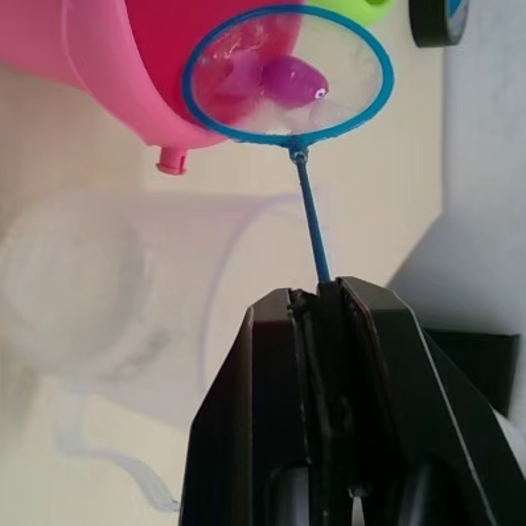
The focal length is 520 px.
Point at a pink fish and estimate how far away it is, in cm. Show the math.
Location: (294, 78)
Edges: (271, 99), (281, 55)
Size in pixels = sqrt((281 - 271)^2 + (99 - 55)^2) = 45 px
Real size ≈ 1.5 cm
Depth = focal length * real size / size in pixels = 520 * 1.5 / 45 = 17.3 cm
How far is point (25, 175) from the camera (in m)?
0.208
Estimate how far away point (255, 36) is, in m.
0.181
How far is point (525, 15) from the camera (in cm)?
63.5
